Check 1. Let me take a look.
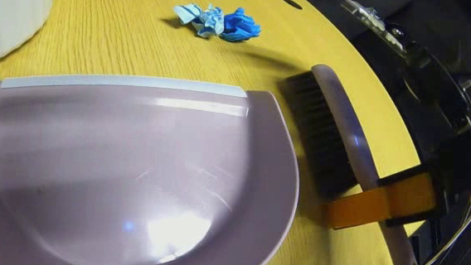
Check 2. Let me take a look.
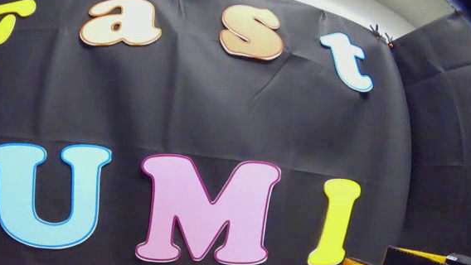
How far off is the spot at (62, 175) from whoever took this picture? It's about 40.1 cm away.
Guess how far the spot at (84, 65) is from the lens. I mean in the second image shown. Estimated at 45.4 cm.
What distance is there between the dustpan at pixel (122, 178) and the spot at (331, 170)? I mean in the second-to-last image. They're about 21.3 cm apart.
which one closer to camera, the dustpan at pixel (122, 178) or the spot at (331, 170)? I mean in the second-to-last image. The dustpan at pixel (122, 178), it seems.
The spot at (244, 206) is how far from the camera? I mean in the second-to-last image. 15.9 cm or so.
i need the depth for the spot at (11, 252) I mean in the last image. Depth: 32.8 cm.
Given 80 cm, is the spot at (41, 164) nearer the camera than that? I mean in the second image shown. Yes.
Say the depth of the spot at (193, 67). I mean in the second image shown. 51.9 cm from the camera.
